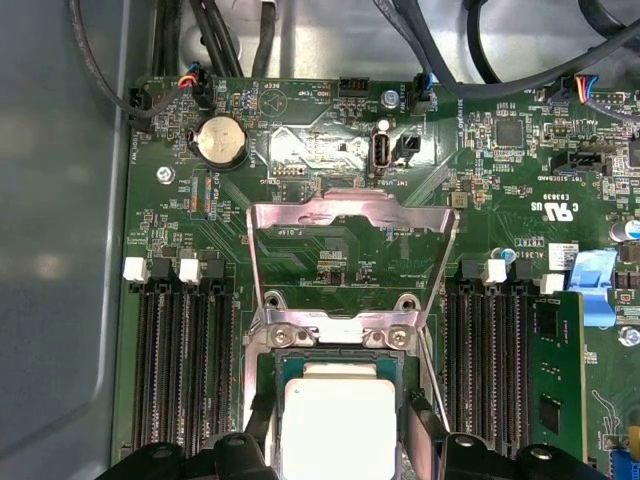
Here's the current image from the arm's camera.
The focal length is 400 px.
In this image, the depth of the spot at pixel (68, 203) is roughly 0.131m.
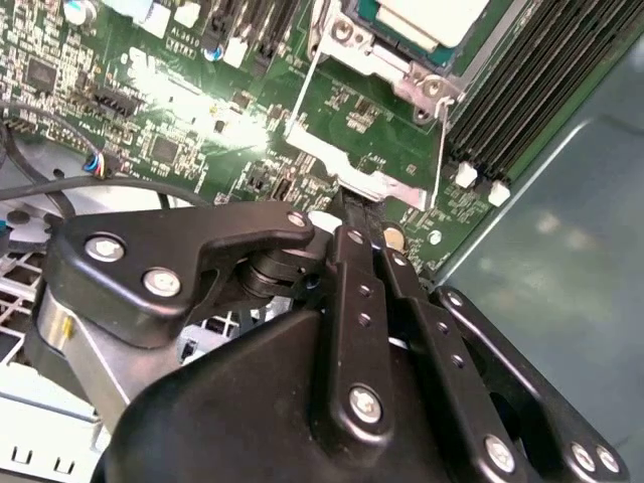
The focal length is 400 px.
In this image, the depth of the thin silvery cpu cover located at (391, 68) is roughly 0.170m.
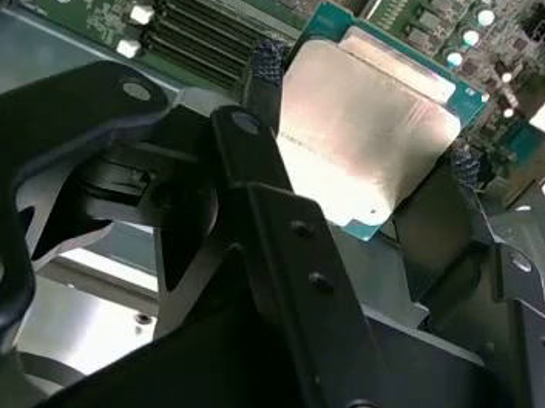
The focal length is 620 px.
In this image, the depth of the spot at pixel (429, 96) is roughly 0.141m.
